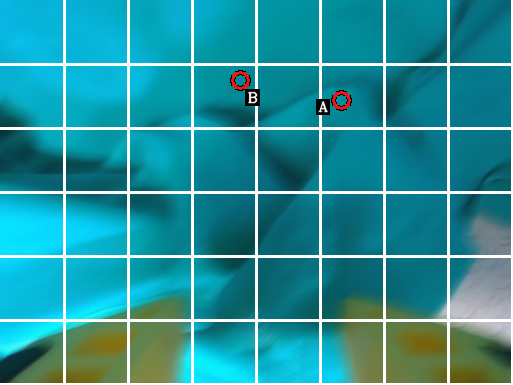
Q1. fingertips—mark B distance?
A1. Around 0.087 m

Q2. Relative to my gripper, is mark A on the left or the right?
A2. Right

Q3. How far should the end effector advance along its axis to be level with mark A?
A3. Around 0.054 m

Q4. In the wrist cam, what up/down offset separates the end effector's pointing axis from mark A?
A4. 0.052 m up

